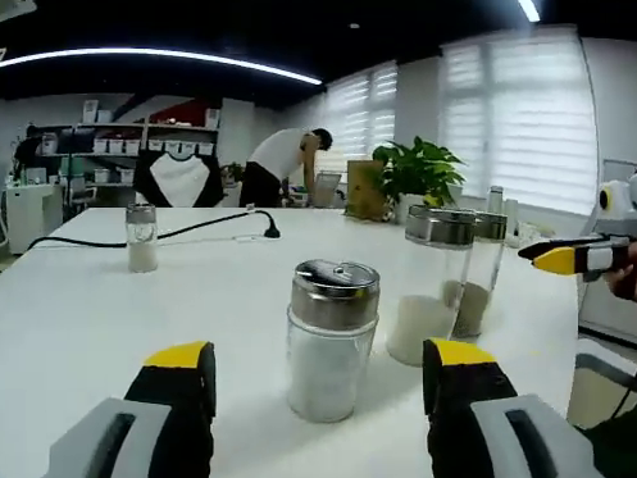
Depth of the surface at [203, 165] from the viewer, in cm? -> 126
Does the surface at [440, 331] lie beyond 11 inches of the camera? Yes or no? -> no
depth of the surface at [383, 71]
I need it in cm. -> 306
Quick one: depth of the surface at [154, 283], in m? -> 0.28
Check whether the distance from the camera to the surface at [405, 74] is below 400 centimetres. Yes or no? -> yes
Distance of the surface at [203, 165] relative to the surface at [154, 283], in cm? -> 113
